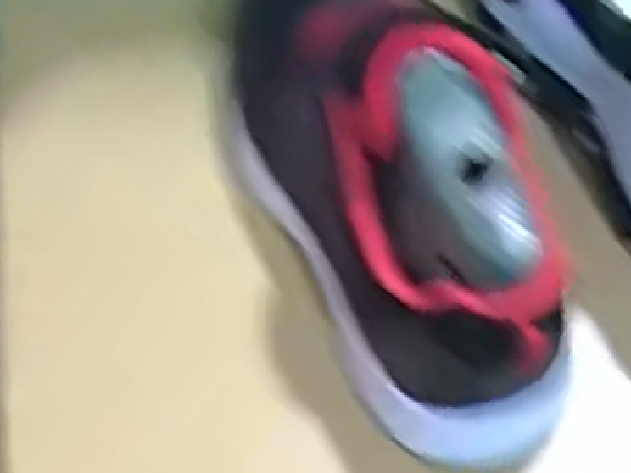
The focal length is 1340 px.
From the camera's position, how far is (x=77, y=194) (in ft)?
1.589

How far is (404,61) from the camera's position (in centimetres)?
39.0

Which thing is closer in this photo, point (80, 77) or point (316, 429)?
point (316, 429)

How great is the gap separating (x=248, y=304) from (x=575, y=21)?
0.483 ft

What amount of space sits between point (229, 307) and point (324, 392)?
0.156 feet

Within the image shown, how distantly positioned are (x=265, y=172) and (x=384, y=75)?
105mm

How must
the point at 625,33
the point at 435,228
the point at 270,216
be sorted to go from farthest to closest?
1. the point at 270,216
2. the point at 625,33
3. the point at 435,228

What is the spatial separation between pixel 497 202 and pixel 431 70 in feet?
0.147

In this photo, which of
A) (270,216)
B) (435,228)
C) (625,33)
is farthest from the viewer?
(270,216)

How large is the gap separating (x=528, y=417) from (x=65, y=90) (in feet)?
0.713

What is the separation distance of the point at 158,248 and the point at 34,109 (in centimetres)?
8.0

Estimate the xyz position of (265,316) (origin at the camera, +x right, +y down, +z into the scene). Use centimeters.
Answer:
(-1.7, 2.7, 45.8)

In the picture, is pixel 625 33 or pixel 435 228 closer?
pixel 435 228

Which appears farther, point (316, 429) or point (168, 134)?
point (168, 134)

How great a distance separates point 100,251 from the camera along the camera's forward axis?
1.547ft

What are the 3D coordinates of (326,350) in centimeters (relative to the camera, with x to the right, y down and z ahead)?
(0.4, 3.8, 44.8)

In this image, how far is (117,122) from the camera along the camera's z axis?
50.1cm

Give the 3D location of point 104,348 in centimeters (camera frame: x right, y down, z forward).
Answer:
(-7.1, 3.8, 45.2)

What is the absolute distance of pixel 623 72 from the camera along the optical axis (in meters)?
0.433

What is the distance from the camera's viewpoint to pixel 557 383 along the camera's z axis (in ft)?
1.366

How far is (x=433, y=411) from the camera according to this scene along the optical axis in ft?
1.367

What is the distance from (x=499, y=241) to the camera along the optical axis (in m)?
0.369

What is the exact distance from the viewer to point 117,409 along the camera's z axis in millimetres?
440
